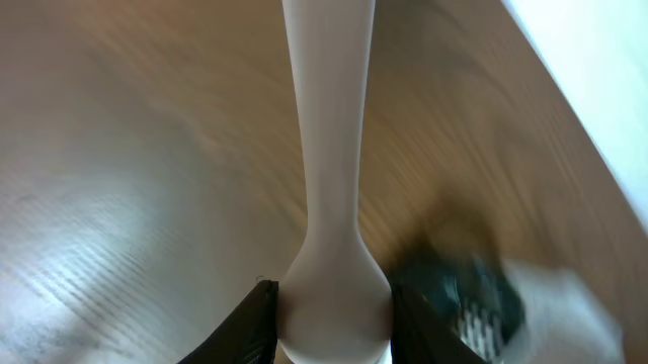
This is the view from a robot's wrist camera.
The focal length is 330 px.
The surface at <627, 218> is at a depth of 49 cm.
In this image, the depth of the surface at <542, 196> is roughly 44 cm.
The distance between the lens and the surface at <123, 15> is 27 cm.
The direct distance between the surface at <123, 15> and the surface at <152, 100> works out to 7 cm.
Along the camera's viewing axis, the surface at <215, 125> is 30 cm out.
